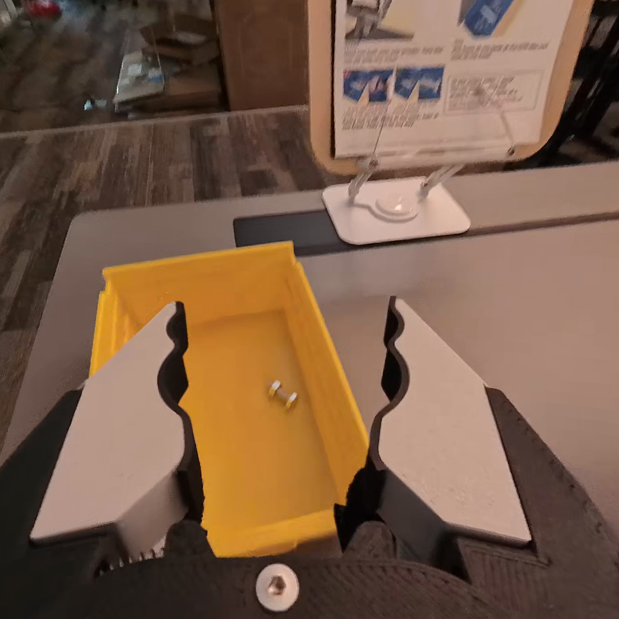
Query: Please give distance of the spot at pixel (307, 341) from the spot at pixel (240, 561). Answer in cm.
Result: 34.5
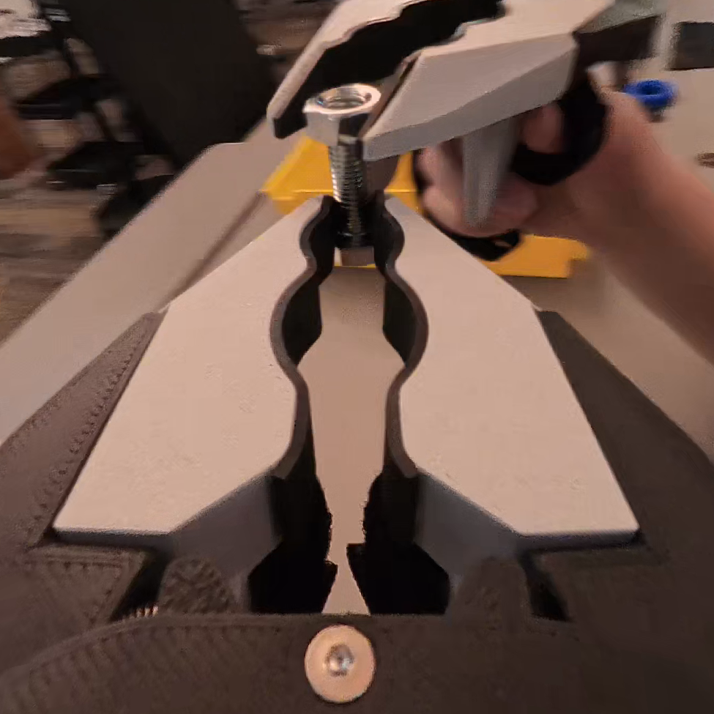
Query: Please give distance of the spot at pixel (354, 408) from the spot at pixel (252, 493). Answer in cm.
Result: 41.2
